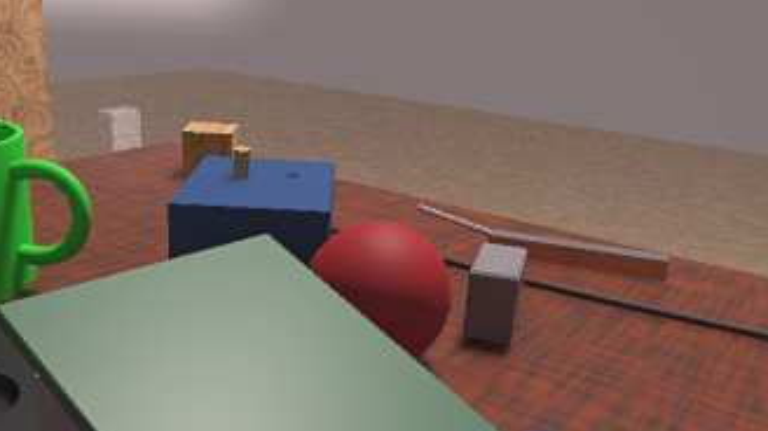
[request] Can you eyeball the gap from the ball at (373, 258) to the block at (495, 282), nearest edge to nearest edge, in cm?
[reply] 2.0 centimetres
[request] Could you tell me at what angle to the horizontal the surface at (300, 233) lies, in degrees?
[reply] 90°
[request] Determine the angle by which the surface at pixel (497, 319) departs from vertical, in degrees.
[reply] 0°
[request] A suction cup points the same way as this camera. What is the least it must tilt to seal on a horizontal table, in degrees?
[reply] 73°
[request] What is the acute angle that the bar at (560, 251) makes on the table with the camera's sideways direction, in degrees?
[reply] 17°
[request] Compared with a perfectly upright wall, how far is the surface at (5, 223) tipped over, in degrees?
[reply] 0°
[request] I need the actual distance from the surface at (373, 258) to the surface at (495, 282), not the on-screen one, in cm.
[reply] 8.1 centimetres
